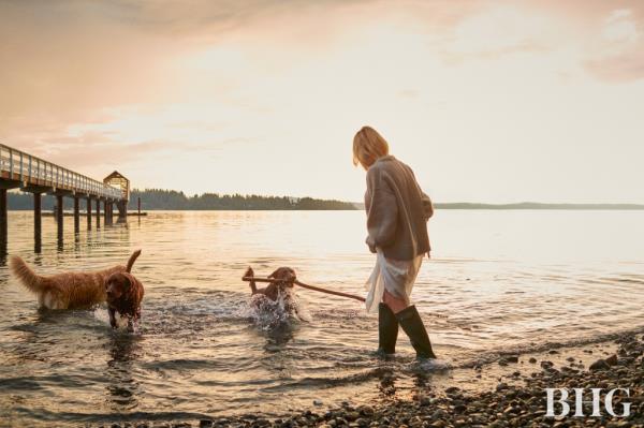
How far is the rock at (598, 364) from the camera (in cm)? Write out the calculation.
Endpoints: (588, 368), (610, 365)
Real size ≈ 24.7 cm
Apparent size = √((610 − 588)² + (368 − 365)²) = 22 px
Focal length ≈ 520 px
Distance from the camera = focal length × real size ÷ apparent size = 520 × 24.7 ÷ 22 = 583.8 cm
